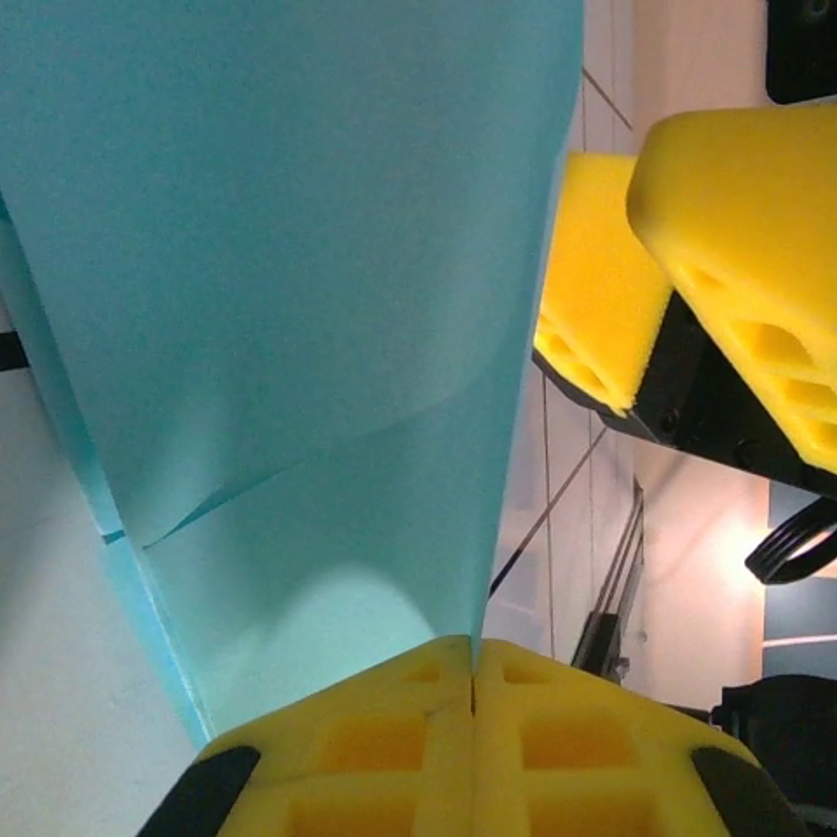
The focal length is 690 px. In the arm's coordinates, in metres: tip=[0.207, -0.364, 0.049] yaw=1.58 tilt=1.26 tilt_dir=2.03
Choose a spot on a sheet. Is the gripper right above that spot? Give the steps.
Sheet: pixel (285, 262)
Going straight down, the gripper lands at: (249, 643)
Offset right in the picture: about 0.001 m
Offset up in the picture: about 0.058 m
Picture right, in the arm's axes = (cos(yaw), sin(yaw)) = (cos(1.58), sin(1.58)) = (-0.009, 1.000)
Picture up, in the arm's axes = (-sin(yaw), cos(yaw)) = (-1.000, -0.009)
Move = offset right * picture right + offset up * picture up = 0.001 * (-0.009, 1.000) + 0.058 * (-1.000, -0.009) = (-0.058, 0.000) m
Target = tip + move = (0.207, -0.364) + (-0.058, 0.000) = (0.149, -0.364) m
Distance to move = sqrt((-0.058)^2 + 0.000^2) = 0.058 m
Lined up (within 0.02 m)? 0.058 >= 0.02, so no
